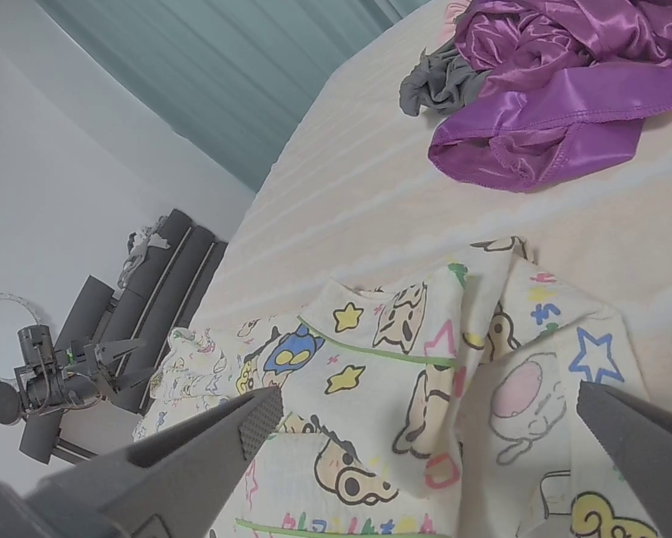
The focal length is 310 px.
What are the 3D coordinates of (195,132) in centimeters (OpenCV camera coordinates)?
(-102.0, -90.7, 206.0)

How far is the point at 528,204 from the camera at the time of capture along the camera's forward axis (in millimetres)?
157

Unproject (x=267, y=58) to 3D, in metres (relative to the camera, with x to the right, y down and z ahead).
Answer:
(-0.428, -1.116, 1.512)

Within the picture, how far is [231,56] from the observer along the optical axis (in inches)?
60.93

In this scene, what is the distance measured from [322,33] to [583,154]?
64.08 inches

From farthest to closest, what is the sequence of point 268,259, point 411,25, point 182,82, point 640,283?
point 182,82 > point 411,25 > point 268,259 > point 640,283

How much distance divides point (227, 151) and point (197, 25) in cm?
87.8

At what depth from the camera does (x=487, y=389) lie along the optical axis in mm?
127

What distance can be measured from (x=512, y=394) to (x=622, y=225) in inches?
3.82

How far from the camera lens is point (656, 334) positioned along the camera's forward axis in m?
0.078

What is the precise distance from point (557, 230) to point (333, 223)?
0.237 meters

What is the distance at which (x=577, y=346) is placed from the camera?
0.324 ft

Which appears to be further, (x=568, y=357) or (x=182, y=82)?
(x=182, y=82)

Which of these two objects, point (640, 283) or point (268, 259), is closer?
point (640, 283)

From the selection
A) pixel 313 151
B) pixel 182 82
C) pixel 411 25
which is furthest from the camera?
pixel 182 82

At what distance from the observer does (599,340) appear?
91mm

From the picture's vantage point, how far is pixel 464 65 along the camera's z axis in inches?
9.50

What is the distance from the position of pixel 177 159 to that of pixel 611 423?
2450 millimetres

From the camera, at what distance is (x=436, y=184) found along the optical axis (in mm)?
235

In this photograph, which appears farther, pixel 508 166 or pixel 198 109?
pixel 198 109

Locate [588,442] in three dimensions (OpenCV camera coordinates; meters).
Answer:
(0.086, 0.067, 0.082)

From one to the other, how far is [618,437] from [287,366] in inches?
7.41

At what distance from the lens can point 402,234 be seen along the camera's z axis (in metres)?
0.235
